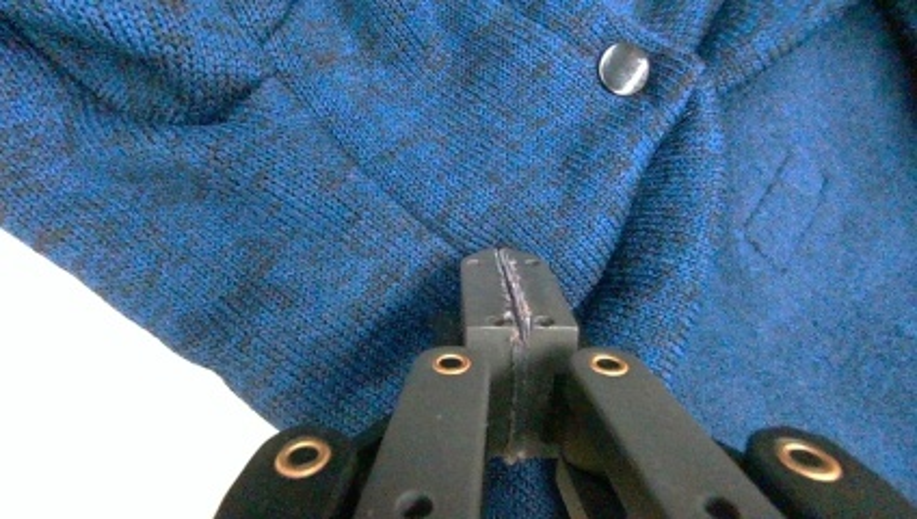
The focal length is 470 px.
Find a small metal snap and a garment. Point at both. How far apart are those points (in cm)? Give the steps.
Small metal snap: pixel (626, 59), depth ≈ 12.8 cm
Garment: pixel (269, 154), depth ≈ 10.9 cm
Gap in the image plane ≈ 9.5 cm
Depth gap = 12.8 - 10.9 = 1.9 cm
Distance = sqrt(gap in the image plane^2 + depth gap^2) = sqrt(9.5^2 + 1.9^2) = 9.7 cm
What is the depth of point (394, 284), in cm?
11.0
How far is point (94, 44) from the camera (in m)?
0.101
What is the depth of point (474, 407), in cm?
6.3
